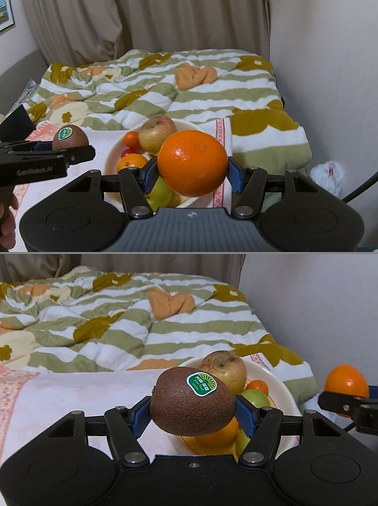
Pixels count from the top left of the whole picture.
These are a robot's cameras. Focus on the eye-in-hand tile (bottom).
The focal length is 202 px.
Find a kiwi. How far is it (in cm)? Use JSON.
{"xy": [191, 406], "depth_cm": 12.1}
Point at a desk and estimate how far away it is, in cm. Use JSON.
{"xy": [86, 395], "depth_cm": 27.3}
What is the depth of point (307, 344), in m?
0.776
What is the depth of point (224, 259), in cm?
130.2
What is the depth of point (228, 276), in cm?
134.6
